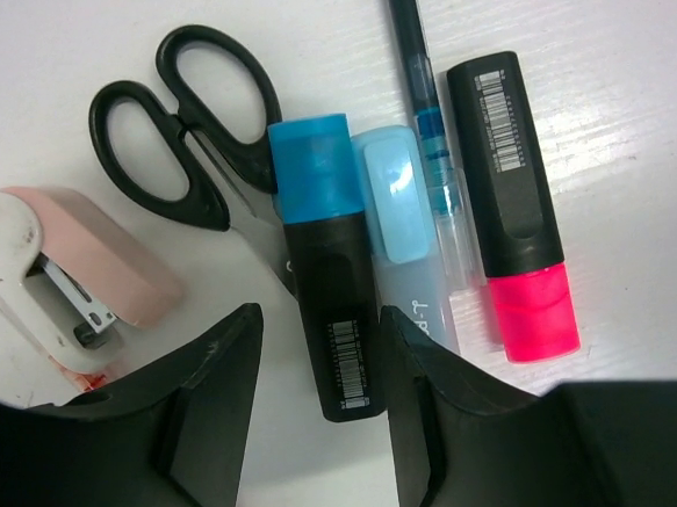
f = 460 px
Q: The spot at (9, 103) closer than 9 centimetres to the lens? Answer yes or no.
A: No.
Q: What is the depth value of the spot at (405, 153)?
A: The camera is 14.6 centimetres from the spot at (405, 153).
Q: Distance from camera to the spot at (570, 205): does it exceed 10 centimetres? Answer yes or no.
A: Yes.
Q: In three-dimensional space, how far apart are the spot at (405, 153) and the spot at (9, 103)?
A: Straight line: 13.9 centimetres.
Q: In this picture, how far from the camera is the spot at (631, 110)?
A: It's about 15.8 centimetres away.
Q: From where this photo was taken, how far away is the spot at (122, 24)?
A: Approximately 15.4 centimetres.
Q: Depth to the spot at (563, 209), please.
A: 16.2 centimetres.
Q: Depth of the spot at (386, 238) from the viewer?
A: The camera is 15.0 centimetres from the spot at (386, 238).
